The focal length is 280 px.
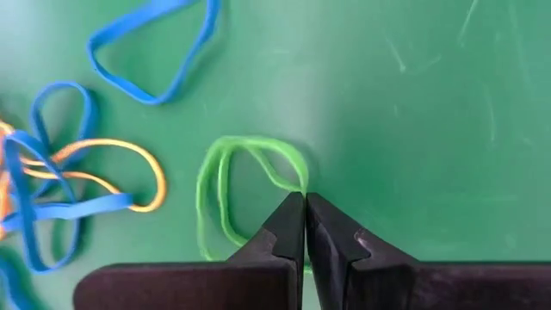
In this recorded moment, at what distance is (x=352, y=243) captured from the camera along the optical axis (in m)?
0.066

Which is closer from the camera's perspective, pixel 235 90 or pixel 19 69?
pixel 235 90

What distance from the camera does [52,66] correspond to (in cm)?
15.1

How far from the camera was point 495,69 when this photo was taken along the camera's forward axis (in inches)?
4.16

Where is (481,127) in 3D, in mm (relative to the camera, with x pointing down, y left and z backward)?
(-12, -79, -108)

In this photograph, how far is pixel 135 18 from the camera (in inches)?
5.24

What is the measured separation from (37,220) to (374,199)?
18.3cm

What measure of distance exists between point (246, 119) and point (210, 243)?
0.206 ft

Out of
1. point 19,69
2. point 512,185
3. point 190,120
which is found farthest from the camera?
point 19,69

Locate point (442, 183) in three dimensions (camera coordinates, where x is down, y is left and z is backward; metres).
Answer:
(0.011, -0.067, -0.112)

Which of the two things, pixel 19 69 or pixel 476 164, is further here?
pixel 19 69

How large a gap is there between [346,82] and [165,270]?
104 millimetres

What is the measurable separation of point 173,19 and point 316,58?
72 millimetres

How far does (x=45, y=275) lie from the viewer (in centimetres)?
16.0

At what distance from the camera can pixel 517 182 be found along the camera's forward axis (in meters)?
0.106

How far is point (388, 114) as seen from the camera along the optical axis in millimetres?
115

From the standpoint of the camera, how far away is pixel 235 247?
0.437 ft

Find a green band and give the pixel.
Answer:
(222,194)
